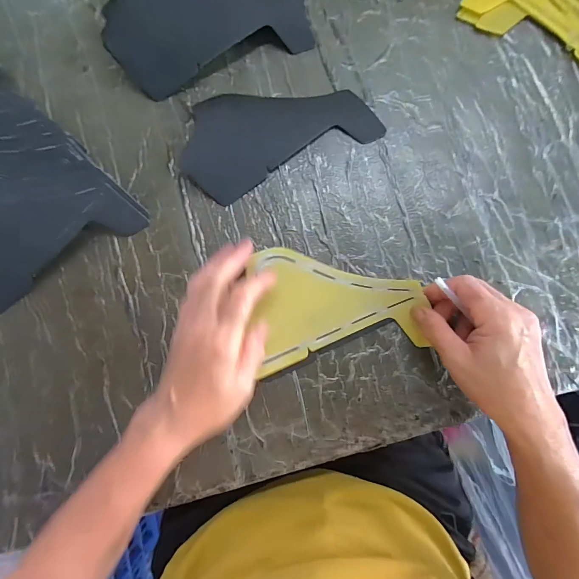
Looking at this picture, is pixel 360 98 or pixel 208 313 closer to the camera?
pixel 208 313

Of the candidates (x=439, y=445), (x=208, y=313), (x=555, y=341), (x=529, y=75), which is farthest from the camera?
(x=439, y=445)

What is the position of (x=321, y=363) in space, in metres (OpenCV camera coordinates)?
(0.029, 0.069, 0.310)

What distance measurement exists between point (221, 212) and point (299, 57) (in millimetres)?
181

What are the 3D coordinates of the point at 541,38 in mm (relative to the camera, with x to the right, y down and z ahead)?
(248, -247, 329)

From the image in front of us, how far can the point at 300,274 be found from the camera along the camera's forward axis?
31.0cm

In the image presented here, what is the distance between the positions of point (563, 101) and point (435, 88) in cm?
12.0

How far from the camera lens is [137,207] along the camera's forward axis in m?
0.33

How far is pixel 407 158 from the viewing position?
12.87 inches

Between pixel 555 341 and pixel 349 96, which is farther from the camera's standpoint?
pixel 349 96

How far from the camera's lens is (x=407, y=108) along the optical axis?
0.33 meters

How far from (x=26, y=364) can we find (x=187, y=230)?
0.20 metres

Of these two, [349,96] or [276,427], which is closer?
[276,427]

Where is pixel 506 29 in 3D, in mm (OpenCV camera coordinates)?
(213, -256, 329)

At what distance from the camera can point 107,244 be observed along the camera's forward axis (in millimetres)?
334

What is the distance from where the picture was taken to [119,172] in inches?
13.46

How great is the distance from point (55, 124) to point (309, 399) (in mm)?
375

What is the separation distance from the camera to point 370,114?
0.33m

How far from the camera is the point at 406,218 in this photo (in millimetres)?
322

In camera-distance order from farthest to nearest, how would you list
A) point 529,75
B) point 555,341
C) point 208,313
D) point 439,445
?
point 439,445 → point 529,75 → point 555,341 → point 208,313

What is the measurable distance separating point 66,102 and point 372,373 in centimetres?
41.5

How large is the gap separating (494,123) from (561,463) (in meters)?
0.30

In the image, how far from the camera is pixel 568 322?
29.7cm
